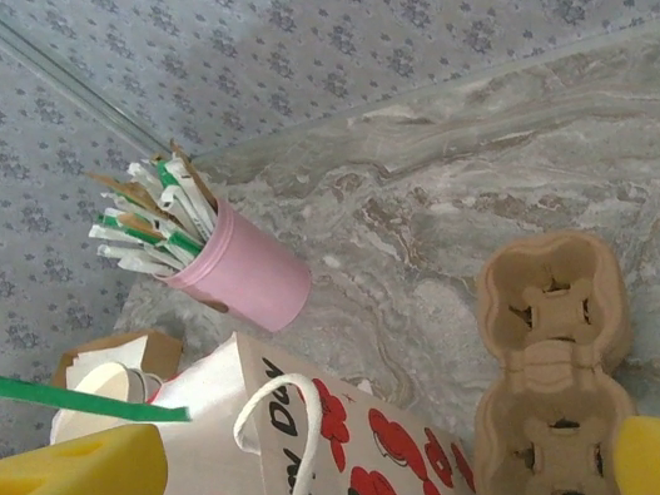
Prompt: As pictured, is the brown pulp cup carrier to the right or the left of the gripper fingers?
Response: right

Prompt: Imagine someone sliding the brown pulp cup carrier over to the bag near [395, 484]. Right or left, in the image?
Response: left

Prompt: in the picture, is the brown pulp cup carrier down or up relative to the bag near [395, 484]?
Response: up

